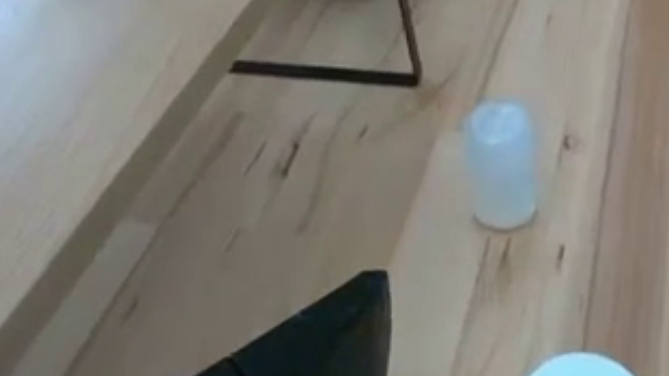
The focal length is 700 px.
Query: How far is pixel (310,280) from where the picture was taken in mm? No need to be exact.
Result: 356
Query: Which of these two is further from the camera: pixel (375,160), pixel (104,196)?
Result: pixel (375,160)
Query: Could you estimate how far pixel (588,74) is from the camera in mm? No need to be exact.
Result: 411
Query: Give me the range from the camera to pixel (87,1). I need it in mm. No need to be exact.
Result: 280
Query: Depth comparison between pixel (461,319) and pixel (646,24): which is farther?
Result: pixel (646,24)
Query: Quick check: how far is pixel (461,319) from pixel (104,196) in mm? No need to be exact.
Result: 175
